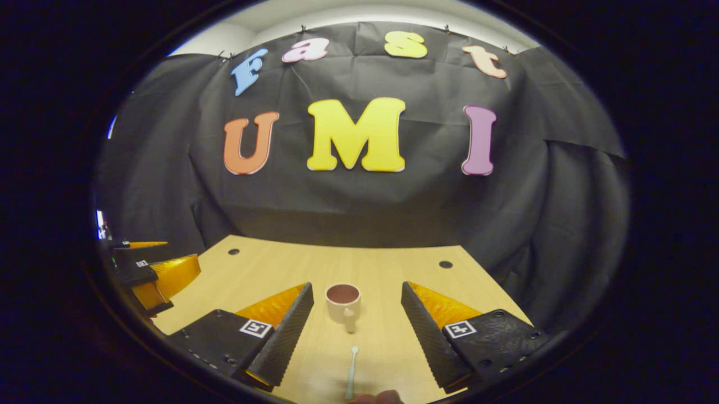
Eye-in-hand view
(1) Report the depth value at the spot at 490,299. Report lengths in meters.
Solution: 0.393
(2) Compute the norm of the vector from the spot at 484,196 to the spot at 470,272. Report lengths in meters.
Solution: 0.339
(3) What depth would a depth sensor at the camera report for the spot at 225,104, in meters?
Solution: 0.560
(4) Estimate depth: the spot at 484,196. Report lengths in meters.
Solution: 0.608
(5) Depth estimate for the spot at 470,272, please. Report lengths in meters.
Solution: 0.543
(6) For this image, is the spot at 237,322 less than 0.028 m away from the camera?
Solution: no
